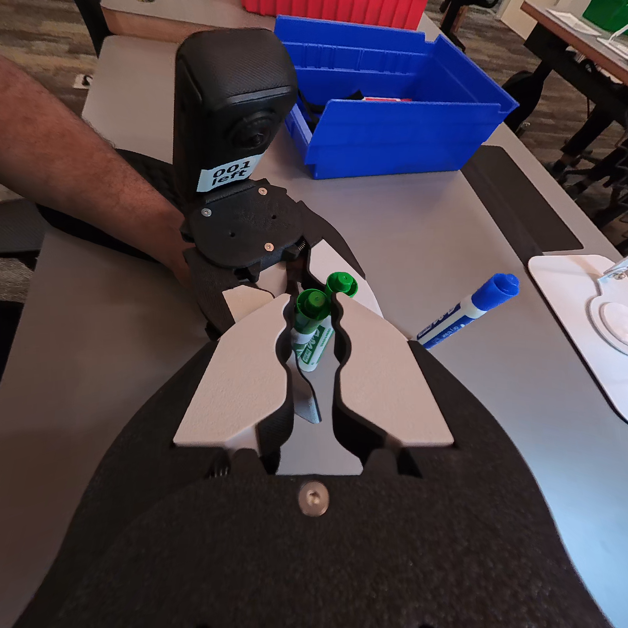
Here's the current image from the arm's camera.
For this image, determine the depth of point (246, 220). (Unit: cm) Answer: 16.5 cm.
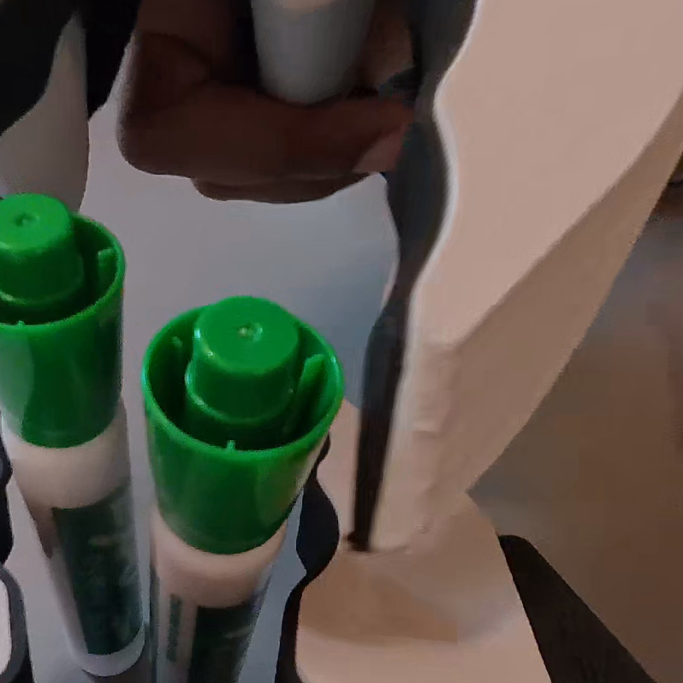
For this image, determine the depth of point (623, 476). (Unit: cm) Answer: 21.8 cm.
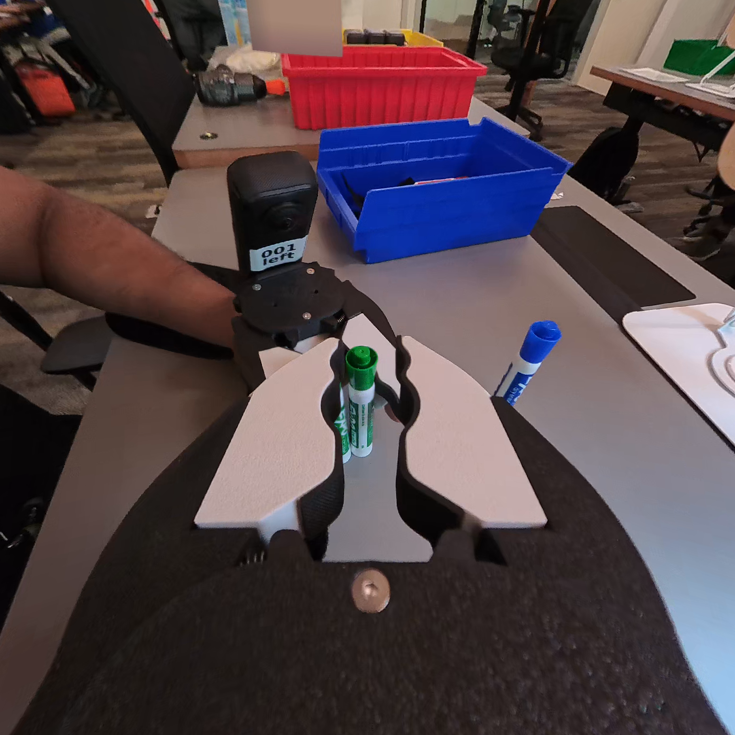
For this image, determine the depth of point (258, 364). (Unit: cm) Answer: 20.0 cm.
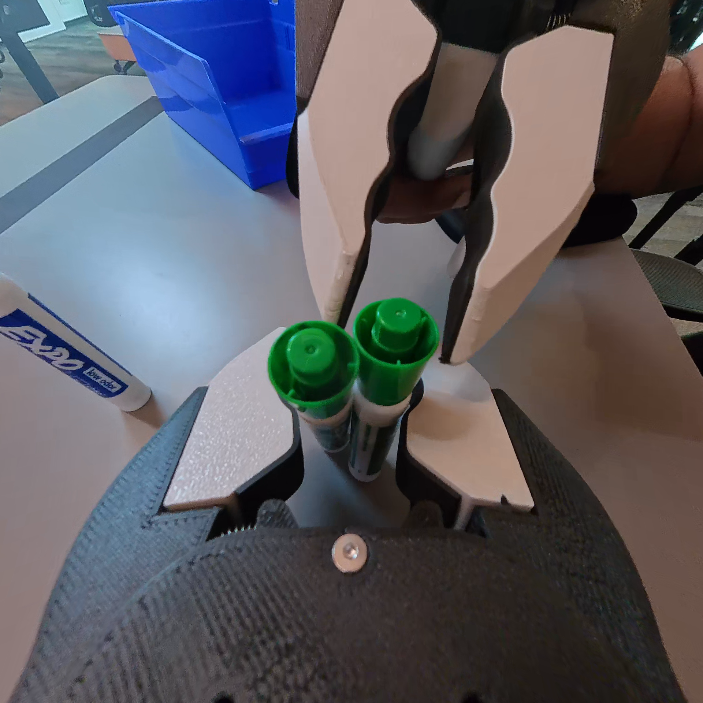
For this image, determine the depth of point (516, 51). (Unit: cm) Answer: 7.6 cm.
